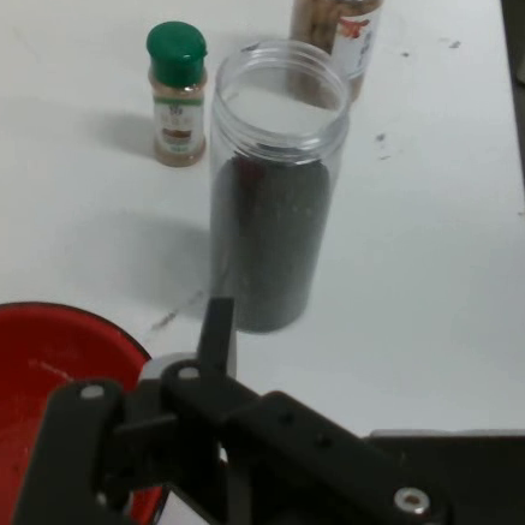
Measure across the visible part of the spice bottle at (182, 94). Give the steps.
True size ≈ 3.1 cm
Endpoints: (154, 94), (203, 94)
Size in pixels = 203 - 154 = 49 px
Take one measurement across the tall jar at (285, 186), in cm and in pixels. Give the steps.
True size ≈ 5.8 cm
Endpoints: (213, 182), (333, 189)
Size in pixels = √((333 - 213)² + (189 - 182)²) = 120 px
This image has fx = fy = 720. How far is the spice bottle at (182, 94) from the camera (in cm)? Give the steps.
Depth = focal length × true size / size in pixels = 720 × 3.1 / 49 = 45.6 cm
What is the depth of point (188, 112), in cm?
47.4
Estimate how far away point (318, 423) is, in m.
0.112
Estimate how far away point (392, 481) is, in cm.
9.8
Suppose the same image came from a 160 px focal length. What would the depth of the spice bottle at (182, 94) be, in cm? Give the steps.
Depth = focal length × true size / size in pixels = 160 × 3.1 / 49 = 10.1 cm
